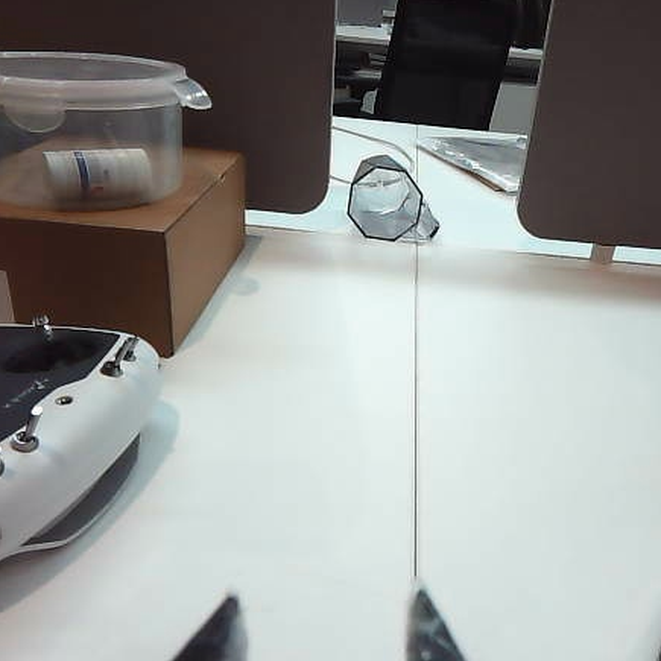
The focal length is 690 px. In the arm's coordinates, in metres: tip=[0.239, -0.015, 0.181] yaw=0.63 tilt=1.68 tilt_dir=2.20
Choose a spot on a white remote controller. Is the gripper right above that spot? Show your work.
White remote controller: pixel (3, 438)
Spot straight below the gripper: below the picture
Offset right in the picture ≈ -0.149 m
Offset up in the picture ≈ 0.183 m
Picture right, in the arm's axes = (cos(yaw), sin(yaw)) = (cos(0.63), sin(0.63)) = (0.808, 0.589)
Picture up, in the arm's axes = (-sin(yaw), cos(yaw)) = (-0.589, 0.808)
Move = offset right · picture right + offset up · picture up = -0.149 · (0.808, 0.589) + 0.183 · (-0.589, 0.808) = (-0.228, 0.060) m
Target = tip + move = (0.239, -0.015) + (-0.228, 0.060) = (0.011, 0.045) m
Distance to move = √((-0.228)² + 0.060²) = 0.236 m
Lined up (within 0.02 m)? 0.236 ≥ 0.02, so no
